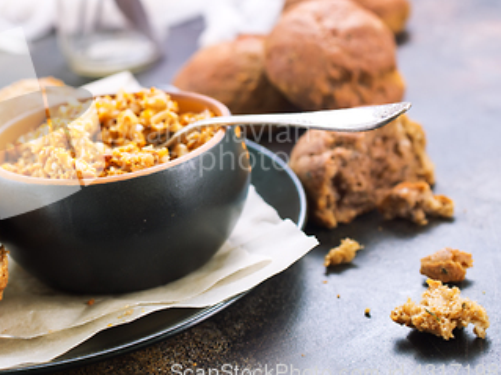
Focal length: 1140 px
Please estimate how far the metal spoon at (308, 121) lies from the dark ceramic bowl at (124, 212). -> around 0.083 m
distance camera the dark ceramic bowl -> around 0.444 m
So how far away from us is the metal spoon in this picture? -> around 0.458 m
